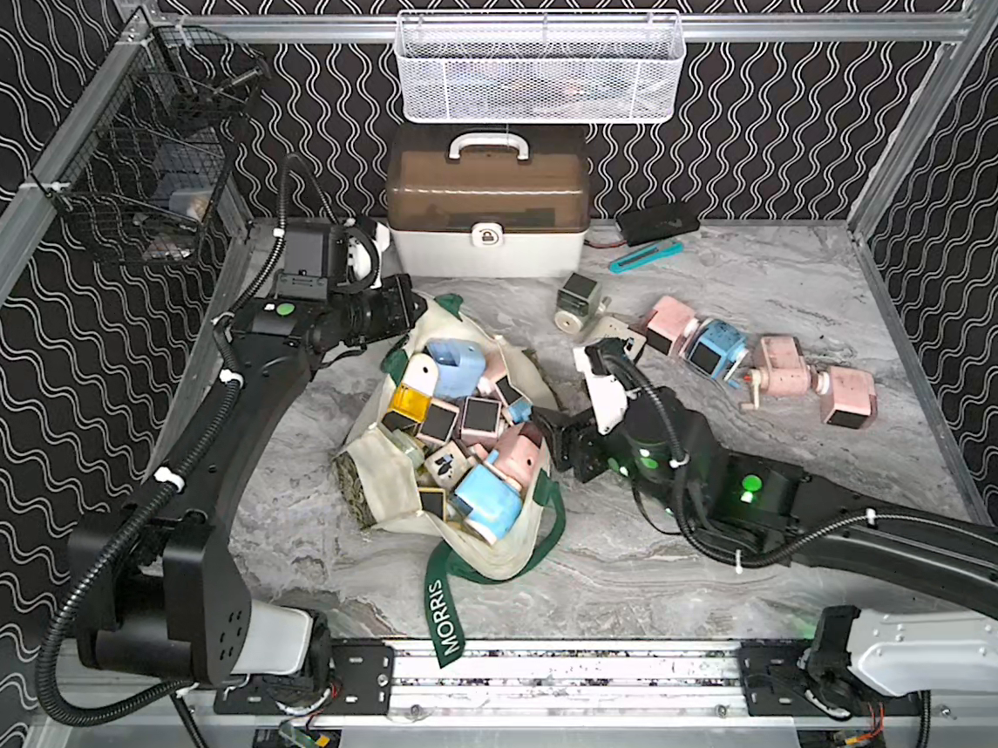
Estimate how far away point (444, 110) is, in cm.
92.0
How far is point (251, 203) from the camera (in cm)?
124.2
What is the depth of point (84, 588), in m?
0.387
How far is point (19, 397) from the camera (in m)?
0.717
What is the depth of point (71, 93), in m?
0.799
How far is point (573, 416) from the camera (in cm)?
66.4
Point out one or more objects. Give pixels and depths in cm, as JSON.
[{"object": "teal utility knife", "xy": [638, 257], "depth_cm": 116.1}, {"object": "white wire mesh basket", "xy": [566, 63], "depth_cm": 61.2}, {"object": "black battery pack", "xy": [648, 225], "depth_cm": 120.1}, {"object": "brown lid white toolbox", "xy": [461, 202], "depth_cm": 109.4}, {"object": "black wire basket", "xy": [140, 176], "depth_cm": 95.3}]
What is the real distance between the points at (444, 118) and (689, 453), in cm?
60.4
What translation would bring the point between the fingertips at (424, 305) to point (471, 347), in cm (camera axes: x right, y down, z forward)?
5.5, 6.0, 7.4
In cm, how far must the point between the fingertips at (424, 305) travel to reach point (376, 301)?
11.7
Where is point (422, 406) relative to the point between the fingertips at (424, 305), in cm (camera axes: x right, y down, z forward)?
-0.2, 12.9, -0.6
